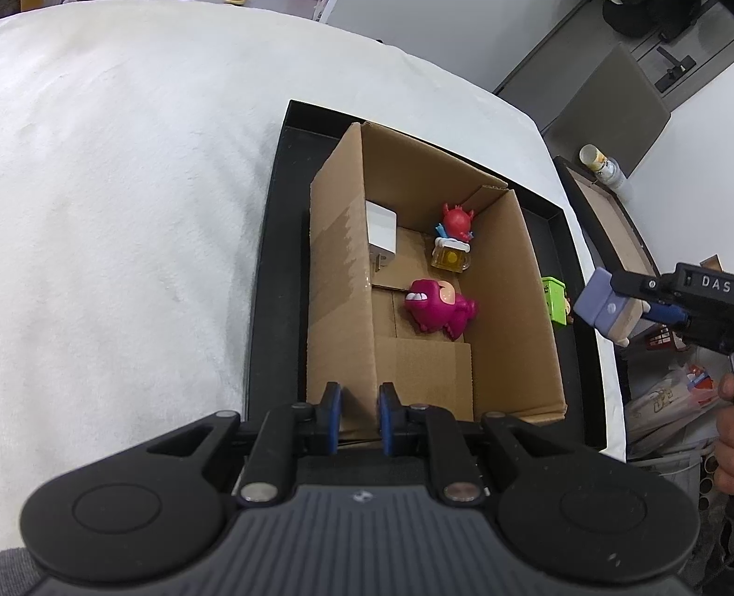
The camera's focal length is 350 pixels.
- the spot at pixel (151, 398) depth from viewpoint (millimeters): 183
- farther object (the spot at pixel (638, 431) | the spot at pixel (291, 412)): spot at pixel (638, 431)
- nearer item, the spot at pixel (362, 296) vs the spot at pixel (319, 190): spot at pixel (362, 296)
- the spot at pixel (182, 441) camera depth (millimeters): 72
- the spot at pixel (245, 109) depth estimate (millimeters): 314
